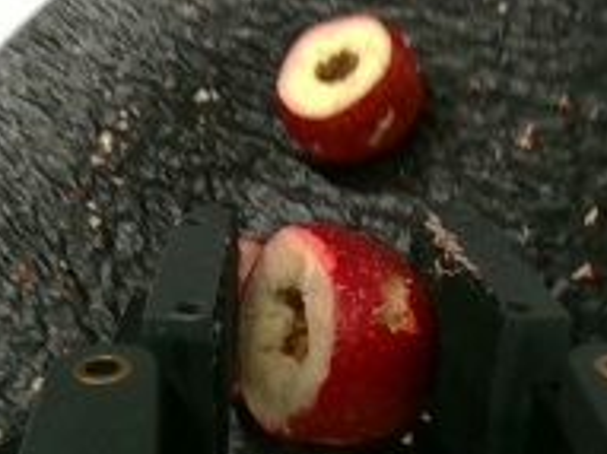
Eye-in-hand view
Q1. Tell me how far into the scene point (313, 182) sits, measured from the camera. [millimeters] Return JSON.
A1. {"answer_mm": 157}

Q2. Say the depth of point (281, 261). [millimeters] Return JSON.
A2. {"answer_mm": 96}

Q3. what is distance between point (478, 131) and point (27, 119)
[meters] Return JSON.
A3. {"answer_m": 0.132}

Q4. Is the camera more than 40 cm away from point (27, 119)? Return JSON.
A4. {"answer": false}

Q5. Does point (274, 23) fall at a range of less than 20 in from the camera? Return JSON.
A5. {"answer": true}

